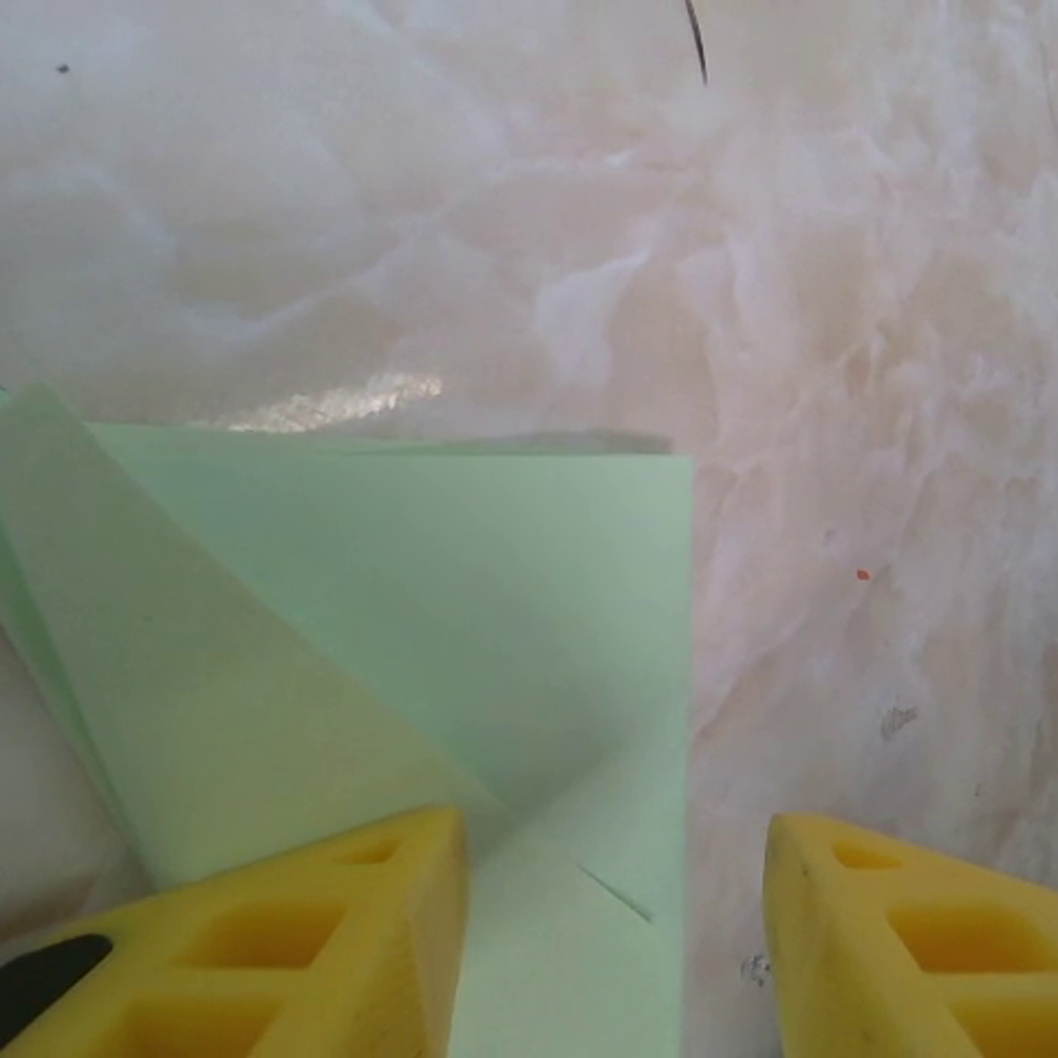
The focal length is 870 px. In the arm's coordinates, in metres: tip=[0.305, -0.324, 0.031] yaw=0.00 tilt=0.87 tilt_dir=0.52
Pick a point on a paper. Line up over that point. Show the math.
Paper: pixel (472, 598)
Going straight down, the gripper lands at: (534, 818)
Offset right in the picture ≈ -0.008 m
Offset up in the picture ≈ 0.027 m
Picture right, in the arm's axes = (cos(yaw), sin(yaw)) = (cos(0.00), sin(0.00)) = (1.000, 0.000)
Picture up, in the arm's axes = (-sin(yaw), cos(yaw)) = (0.000, 1.000)
Move = offset right × picture right + offset up × picture up = -0.008 × (1.000, 0.000) + 0.027 × (0.000, 1.000) = (-0.008, 0.027) m
New position = tip + move = (0.305, -0.324) + (-0.008, 0.027) = (0.297, -0.297) m
Distance to move = √((-0.008)² + 0.027²) = 0.028 m
Lined up to begin with (within 0.02 m)? 0.028 ≥ 0.02, so no
